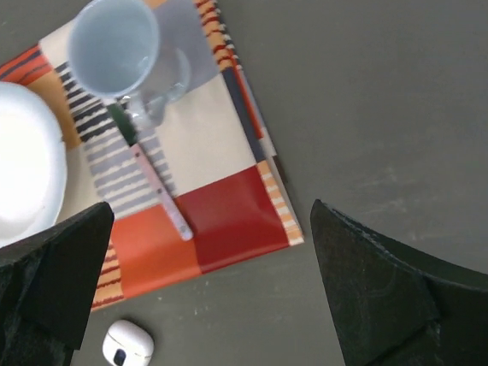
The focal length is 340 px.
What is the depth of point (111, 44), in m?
0.302
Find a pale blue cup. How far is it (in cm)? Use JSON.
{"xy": [120, 57], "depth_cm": 31.2}
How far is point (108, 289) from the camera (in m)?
0.359
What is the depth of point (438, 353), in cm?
6.7
